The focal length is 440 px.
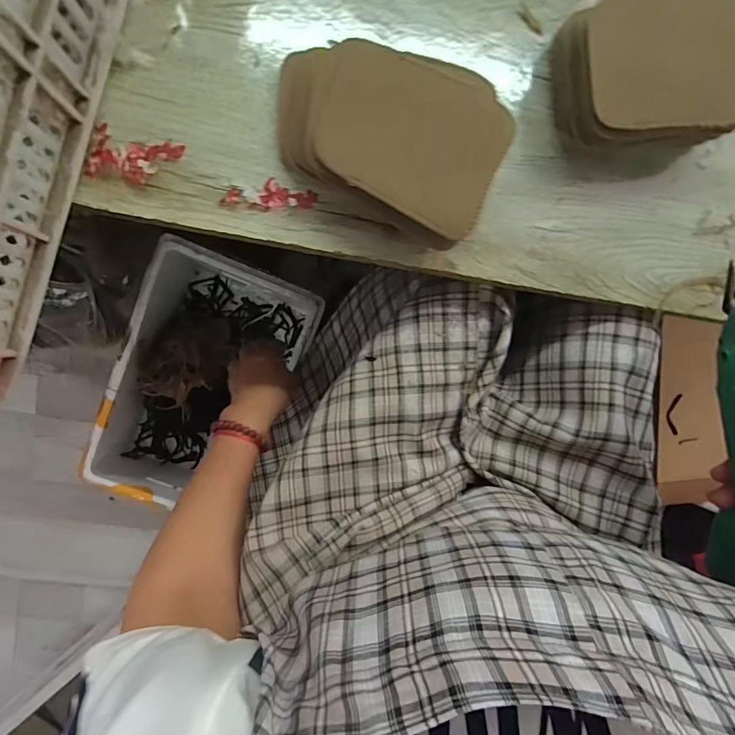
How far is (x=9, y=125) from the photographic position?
0.795 feet

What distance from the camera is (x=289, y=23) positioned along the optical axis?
32.1 centimetres

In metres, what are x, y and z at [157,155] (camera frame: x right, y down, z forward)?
(-0.146, -0.145, 0.311)

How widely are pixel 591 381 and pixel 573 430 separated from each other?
1.71 inches

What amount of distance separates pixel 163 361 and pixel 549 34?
61.2cm

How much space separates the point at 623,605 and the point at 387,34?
0.38 meters

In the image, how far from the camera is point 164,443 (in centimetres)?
80.2

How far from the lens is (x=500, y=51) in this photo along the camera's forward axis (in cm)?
34.0

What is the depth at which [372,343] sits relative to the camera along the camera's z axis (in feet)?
1.23

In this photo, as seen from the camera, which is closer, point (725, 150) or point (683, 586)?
point (683, 586)

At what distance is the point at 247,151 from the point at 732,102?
32.6 cm

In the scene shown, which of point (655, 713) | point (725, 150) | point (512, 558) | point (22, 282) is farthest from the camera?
point (725, 150)

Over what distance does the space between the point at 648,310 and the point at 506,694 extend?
0.33 metres

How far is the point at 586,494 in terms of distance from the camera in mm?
385

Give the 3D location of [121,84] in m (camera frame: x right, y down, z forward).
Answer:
(-0.168, -0.191, 0.308)

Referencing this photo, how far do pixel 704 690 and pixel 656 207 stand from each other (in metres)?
0.33

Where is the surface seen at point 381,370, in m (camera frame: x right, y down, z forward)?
(0.011, 0.004, 0.363)

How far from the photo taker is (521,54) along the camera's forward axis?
1.120ft

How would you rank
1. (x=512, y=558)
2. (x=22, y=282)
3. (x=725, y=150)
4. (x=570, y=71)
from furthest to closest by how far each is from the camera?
(x=725, y=150) > (x=570, y=71) > (x=22, y=282) > (x=512, y=558)

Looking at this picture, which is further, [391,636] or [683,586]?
[683,586]

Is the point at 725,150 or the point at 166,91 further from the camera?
the point at 725,150

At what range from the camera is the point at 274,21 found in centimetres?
32.1

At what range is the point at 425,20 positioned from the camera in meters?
0.33
